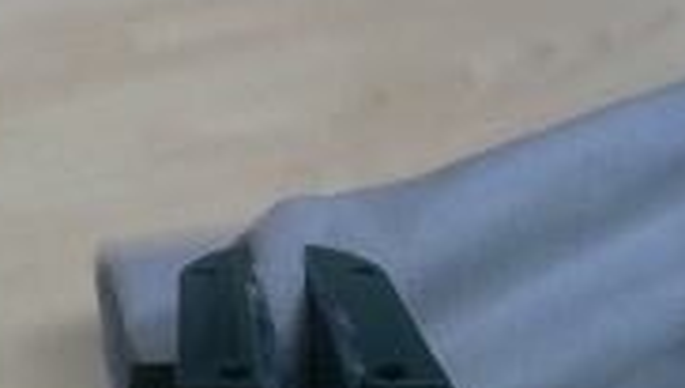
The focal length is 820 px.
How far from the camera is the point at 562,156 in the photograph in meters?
0.167

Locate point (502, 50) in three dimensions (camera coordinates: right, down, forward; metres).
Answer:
(0.064, -0.058, 0.364)

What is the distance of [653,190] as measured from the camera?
7.07 inches

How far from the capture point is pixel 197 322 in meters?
0.086

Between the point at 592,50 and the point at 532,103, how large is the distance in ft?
0.192

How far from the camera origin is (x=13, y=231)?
0.743 feet

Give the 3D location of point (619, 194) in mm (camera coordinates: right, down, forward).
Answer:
(53, 1, 174)

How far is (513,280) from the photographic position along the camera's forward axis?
0.486 ft

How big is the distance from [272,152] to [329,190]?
2.4 cm

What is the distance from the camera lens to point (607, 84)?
14.26 inches

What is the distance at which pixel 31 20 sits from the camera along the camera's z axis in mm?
304

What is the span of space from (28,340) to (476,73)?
21.4 cm

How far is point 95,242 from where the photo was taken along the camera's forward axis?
23.3 centimetres

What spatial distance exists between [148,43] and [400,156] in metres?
0.104

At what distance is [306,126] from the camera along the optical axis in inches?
11.63

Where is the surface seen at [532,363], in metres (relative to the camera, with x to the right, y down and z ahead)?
(0.032, 0.030, 0.147)

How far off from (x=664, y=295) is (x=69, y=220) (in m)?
0.157
